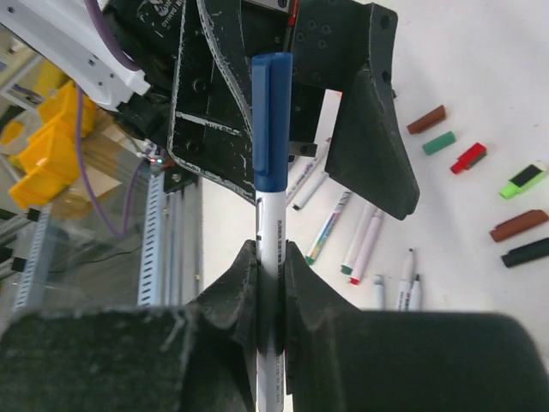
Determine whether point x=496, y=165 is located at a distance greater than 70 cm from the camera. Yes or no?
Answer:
No
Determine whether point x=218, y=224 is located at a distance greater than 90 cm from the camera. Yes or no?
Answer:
No
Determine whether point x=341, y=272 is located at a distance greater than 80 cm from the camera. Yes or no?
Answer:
No
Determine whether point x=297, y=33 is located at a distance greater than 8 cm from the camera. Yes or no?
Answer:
Yes
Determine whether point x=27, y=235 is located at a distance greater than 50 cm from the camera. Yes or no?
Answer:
Yes
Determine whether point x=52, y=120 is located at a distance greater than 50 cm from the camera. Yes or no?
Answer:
Yes
